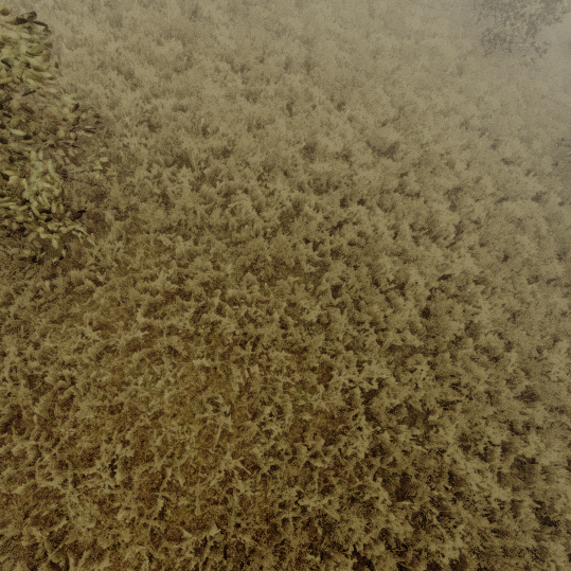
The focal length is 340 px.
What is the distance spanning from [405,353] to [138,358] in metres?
4.94

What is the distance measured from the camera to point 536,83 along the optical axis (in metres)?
12.0

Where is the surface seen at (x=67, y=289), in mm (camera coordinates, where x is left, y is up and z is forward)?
(3487, -49, 5570)

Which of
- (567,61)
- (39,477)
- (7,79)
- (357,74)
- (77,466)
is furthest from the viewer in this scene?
(567,61)

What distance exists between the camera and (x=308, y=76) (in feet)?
28.0

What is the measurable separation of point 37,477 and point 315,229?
18.2ft

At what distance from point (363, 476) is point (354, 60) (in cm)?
1037

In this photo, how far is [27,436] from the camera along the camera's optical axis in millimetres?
4766

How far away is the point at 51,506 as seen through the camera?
444 centimetres

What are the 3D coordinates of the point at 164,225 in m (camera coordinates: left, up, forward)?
(2.17, 1.11, 6.14)

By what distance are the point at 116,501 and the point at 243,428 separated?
73.1 inches

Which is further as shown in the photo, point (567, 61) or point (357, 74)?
point (567, 61)

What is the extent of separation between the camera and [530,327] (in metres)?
7.60

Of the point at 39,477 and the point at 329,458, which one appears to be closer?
the point at 39,477

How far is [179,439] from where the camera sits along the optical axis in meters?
5.29

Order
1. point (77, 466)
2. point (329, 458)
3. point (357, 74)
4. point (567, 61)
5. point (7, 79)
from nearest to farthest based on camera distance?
1. point (7, 79)
2. point (77, 466)
3. point (329, 458)
4. point (357, 74)
5. point (567, 61)

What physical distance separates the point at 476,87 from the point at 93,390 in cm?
1356

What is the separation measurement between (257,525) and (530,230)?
924 centimetres

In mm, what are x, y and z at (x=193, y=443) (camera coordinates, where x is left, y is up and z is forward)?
(1379, -2361, 5316)

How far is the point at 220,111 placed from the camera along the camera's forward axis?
7494 millimetres

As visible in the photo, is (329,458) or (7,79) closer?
(7,79)

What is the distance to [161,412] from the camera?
210 inches

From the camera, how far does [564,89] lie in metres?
13.1
